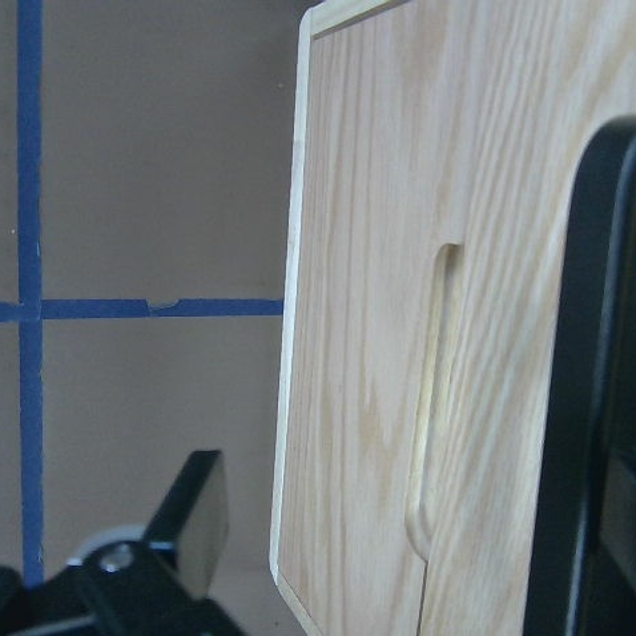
fingertips → the bar at pixel 608,334 = 61 mm
